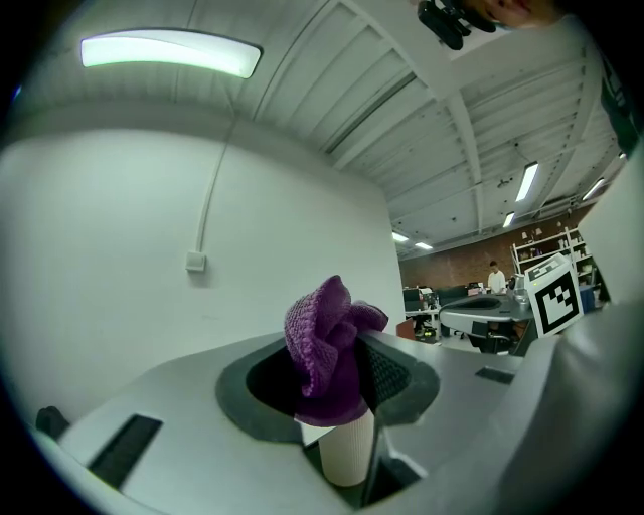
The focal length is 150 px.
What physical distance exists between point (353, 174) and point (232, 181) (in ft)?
4.236

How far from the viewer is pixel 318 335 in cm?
8.5

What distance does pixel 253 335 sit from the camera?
2.301 feet

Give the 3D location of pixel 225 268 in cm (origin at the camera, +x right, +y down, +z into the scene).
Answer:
(-49.3, 6.2, 69.4)

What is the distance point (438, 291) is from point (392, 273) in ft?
6.976

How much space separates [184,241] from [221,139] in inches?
29.25

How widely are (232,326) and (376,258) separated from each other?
4.438 ft

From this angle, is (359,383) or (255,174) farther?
(255,174)

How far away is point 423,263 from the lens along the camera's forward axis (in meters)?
4.780

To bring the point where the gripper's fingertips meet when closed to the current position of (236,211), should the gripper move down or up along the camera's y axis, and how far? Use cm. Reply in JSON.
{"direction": "up", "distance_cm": 30.4}

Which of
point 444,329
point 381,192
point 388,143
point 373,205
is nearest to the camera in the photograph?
point 388,143

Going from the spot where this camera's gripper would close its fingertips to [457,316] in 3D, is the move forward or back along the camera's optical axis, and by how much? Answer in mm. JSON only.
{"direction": "forward", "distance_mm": 49}

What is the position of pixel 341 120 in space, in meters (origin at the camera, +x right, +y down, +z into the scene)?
(0.158, -1.174, 1.051)

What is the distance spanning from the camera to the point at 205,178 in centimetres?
68.5

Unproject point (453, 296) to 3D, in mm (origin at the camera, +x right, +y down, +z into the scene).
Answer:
(2688, 838, 2530)

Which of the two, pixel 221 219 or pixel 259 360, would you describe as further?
pixel 221 219

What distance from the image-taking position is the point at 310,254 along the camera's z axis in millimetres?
1026

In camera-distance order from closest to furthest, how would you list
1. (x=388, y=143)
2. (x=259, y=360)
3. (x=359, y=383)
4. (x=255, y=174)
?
1. (x=259, y=360)
2. (x=359, y=383)
3. (x=255, y=174)
4. (x=388, y=143)

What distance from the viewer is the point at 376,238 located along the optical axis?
5.176ft

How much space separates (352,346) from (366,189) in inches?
73.69

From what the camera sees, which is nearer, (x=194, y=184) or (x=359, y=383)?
(x=359, y=383)

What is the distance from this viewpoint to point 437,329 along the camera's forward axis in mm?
2782

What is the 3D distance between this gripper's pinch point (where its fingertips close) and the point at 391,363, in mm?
54

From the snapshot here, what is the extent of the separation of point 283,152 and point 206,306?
1181 millimetres

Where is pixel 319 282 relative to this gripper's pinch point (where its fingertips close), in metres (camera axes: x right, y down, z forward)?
(-0.034, 0.127, 0.917)

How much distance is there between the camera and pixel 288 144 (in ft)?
3.608

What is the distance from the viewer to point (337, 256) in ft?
3.856
